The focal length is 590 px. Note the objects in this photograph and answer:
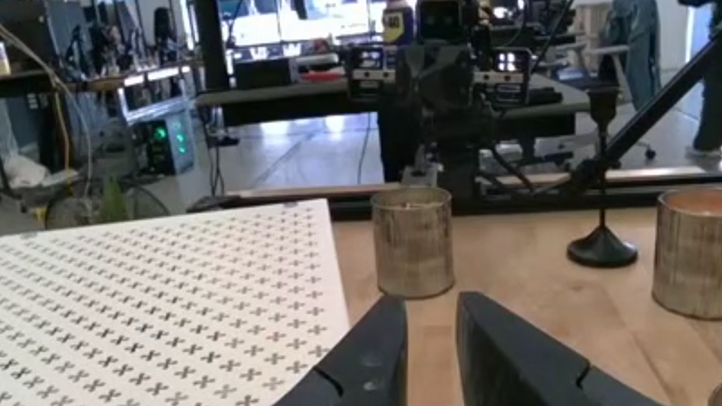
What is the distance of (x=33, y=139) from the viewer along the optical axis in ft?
13.514

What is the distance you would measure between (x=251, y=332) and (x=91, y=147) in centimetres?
405.9

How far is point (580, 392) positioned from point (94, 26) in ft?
15.616

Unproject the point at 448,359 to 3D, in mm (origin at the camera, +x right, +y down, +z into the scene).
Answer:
(67, 120, 444)

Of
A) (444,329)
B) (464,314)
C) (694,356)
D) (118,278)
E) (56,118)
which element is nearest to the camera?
(464,314)

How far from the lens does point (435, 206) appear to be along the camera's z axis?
0.531 meters

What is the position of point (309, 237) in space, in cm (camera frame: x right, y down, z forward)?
(-2.9, 2.0, 33.4)

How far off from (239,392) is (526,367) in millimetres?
143

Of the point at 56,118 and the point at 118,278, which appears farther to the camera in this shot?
the point at 56,118

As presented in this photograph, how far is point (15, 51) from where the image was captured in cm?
381.7

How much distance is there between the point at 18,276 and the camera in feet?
1.037

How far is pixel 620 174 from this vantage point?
2.644 ft

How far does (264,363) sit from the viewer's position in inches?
8.30

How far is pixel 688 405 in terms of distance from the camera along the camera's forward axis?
0.367m

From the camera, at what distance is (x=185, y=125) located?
4596mm

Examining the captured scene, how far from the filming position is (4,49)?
12.300ft

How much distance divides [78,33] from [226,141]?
3402 millimetres

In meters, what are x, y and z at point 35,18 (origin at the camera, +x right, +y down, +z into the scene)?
(-2.102, -1.187, 3.797)

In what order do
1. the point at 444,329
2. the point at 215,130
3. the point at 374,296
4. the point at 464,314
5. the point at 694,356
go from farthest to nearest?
the point at 215,130 > the point at 374,296 > the point at 444,329 > the point at 694,356 > the point at 464,314

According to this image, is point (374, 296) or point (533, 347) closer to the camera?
point (533, 347)

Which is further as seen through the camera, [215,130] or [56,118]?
[56,118]

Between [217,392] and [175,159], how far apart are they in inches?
173.85

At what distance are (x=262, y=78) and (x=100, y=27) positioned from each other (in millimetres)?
3630
